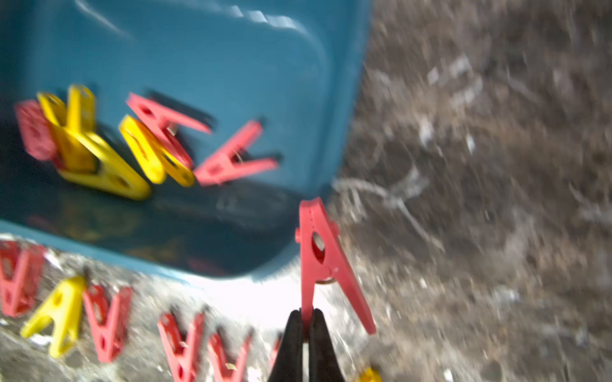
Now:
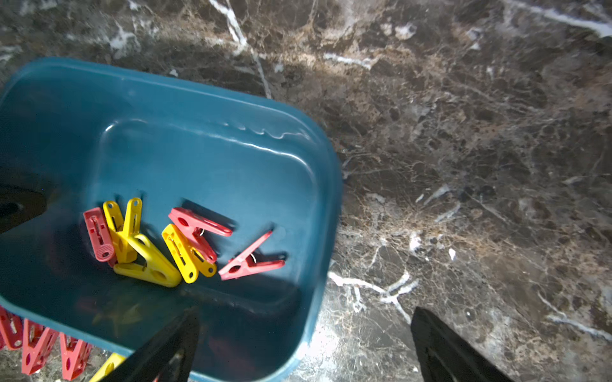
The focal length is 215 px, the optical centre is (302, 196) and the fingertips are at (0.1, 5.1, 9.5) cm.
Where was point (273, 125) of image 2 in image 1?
out of view
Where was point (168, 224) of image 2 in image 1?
[126, 115]
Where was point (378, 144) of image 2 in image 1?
[384, 8]
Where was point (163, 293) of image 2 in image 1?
[129, 208]
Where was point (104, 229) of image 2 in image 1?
[41, 123]
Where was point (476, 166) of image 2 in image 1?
[504, 32]
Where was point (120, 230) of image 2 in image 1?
[65, 125]
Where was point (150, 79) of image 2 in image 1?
out of view
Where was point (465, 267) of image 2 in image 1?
[485, 160]
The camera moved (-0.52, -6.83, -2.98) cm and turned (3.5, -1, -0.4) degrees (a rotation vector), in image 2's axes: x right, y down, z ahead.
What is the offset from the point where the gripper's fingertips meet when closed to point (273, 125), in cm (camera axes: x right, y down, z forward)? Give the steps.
In image 1: out of view, so can't triangulate
Depth: about 15.1 cm
Right of the camera: about -2.1 cm
Down from the camera: about -4.6 cm
Offset = (right, down, depth) - fingertips = (-2.1, -4.6, 15.1) - (0.1, 5.1, 9.5) = (-2.2, -9.7, 5.6) cm
Would closing now pinch that exact spot? no
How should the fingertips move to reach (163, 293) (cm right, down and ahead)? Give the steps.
In image 1: (129, 208)
Lens distortion: small
With the camera's turn undone = (129, 208) rotated by (-3.5, 1, 0.4) degrees = (134, 220)
Disparity in y = 220 - 293 = -73 px
Pixels from centre = 220 - 196 = 24 px
Depth = (focal length * move down - pixels from centre * move ahead) / disparity = (215 * (-6.83) - 24 * (-2.98)) / (-73) = (-1468.45 - (-71.52)) / (-73) = -1396.93 / (-73) = 19.1 cm
Right of the camera: about -12.4 cm
Down from the camera: about 8.1 cm
Offset = (right, down, depth) - fingertips = (-12.4, 8.1, 19.1) - (0.1, 5.1, 9.5) = (-12.5, 3.0, 9.6) cm
Would closing now pinch that exact spot? no
